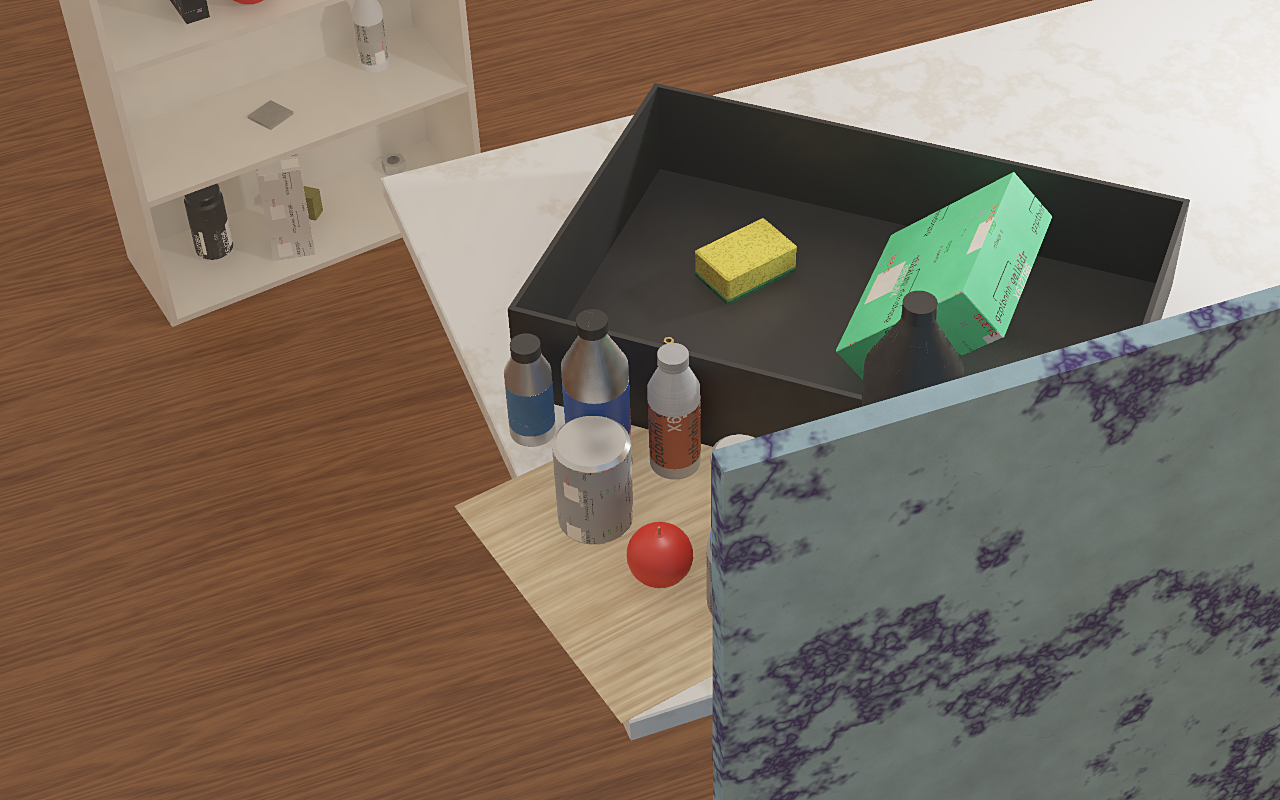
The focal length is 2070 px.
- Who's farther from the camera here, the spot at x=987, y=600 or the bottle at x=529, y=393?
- The bottle at x=529, y=393
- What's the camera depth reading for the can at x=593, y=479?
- 1.92 m
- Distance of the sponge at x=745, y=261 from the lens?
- 2.22 m
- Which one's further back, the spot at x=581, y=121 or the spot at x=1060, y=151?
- The spot at x=581, y=121
